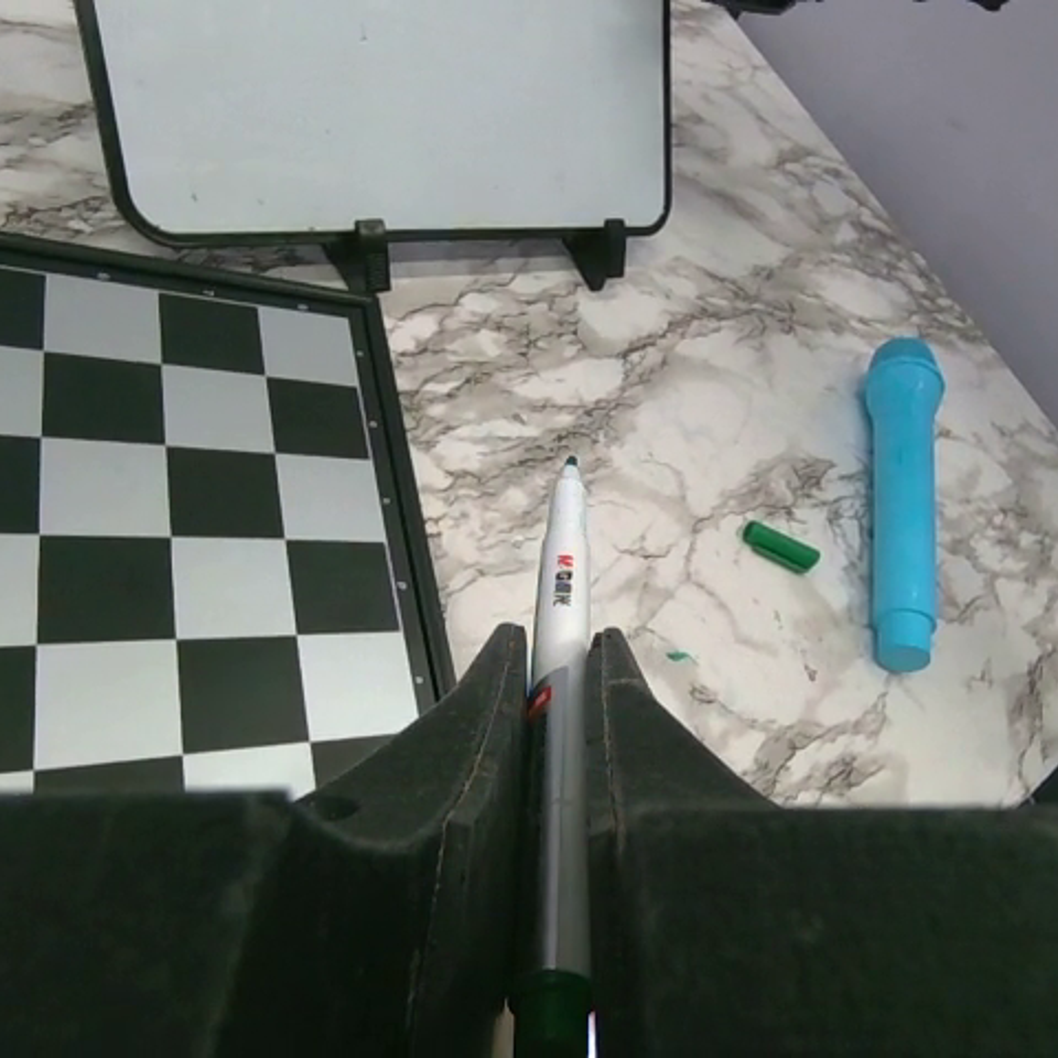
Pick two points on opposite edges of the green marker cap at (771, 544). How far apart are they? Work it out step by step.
Real span ≈ 4.1 cm
Opposite edges: (744, 531), (814, 564)
Span in the image = sqrt((814 - 744)^2 + (564 - 531)^2) = 77 px
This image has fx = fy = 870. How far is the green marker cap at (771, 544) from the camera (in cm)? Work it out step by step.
Distance from the camera = focal length * real span / span in the image = 870 * 4.1 / 77 = 46.3 cm
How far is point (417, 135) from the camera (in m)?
0.389
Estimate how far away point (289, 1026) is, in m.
0.030
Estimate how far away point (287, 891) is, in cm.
3.2
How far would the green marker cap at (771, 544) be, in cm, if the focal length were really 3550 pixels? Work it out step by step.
Distance from the camera = focal length * real span / span in the image = 3550 * 4.1 / 77 = 189.0 cm
